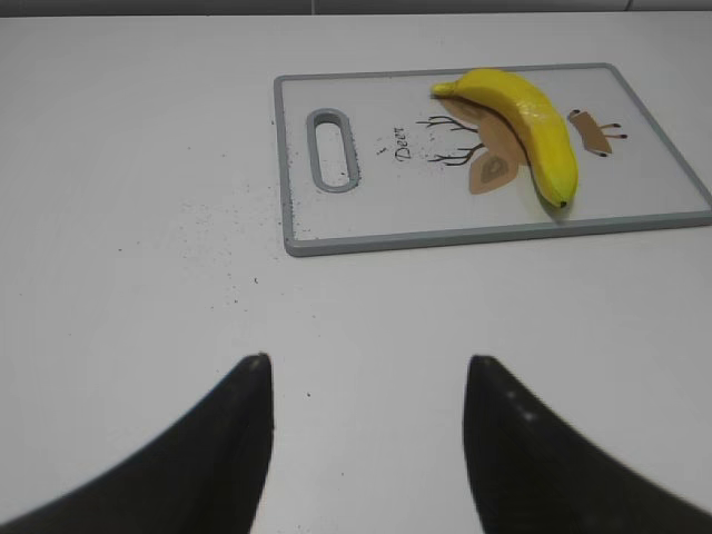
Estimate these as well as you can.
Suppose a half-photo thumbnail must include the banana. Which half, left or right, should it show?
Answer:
Right.
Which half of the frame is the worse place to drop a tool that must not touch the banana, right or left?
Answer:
Right.
